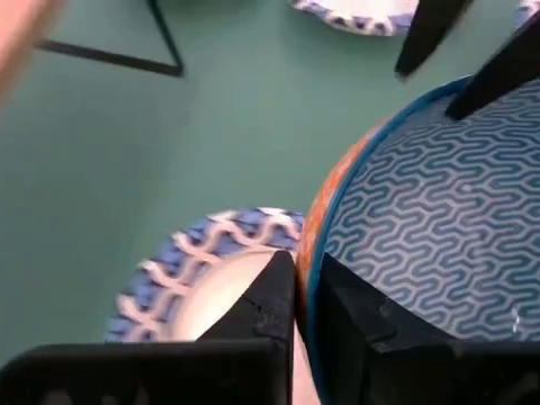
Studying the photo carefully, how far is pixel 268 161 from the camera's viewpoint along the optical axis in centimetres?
32.5

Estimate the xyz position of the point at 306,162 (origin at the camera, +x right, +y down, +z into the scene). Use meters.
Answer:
(0.032, -0.035, 0.322)

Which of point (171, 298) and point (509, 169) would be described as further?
point (171, 298)

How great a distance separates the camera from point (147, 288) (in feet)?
0.823

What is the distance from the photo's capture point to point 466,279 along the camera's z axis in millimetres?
129

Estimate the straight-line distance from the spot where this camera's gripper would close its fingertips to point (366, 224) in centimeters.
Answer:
2.6

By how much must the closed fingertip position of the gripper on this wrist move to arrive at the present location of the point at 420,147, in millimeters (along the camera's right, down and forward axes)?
(39, -38, 11)

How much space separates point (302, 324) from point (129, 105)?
0.330 m

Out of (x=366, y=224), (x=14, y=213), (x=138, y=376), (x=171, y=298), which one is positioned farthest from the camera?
(x=14, y=213)

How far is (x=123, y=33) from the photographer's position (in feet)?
1.272

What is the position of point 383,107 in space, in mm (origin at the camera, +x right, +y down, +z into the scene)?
(104, -88, 336)

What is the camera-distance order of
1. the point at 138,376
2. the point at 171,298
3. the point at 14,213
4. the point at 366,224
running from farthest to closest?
the point at 14,213
the point at 171,298
the point at 366,224
the point at 138,376

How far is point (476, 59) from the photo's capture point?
347mm

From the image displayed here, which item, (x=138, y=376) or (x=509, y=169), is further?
(x=509, y=169)

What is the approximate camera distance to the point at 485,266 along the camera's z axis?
0.129 meters

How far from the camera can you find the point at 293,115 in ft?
1.114

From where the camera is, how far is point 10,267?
0.306 m

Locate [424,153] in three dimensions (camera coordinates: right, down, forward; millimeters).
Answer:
(51, -16, 121)

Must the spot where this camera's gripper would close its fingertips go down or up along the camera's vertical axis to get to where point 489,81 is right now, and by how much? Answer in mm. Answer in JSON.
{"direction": "up", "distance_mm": 56}

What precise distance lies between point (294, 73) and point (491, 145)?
0.259 metres

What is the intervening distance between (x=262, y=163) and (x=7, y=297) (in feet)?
0.791

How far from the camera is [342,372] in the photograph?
71 millimetres

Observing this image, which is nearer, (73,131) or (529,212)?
(529,212)

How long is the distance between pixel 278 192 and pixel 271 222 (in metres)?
0.058

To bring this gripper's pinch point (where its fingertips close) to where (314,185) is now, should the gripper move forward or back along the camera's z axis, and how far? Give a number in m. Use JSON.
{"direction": "forward", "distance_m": 0.205}

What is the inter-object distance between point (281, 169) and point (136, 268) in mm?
148

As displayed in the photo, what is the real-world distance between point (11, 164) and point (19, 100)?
0.073m
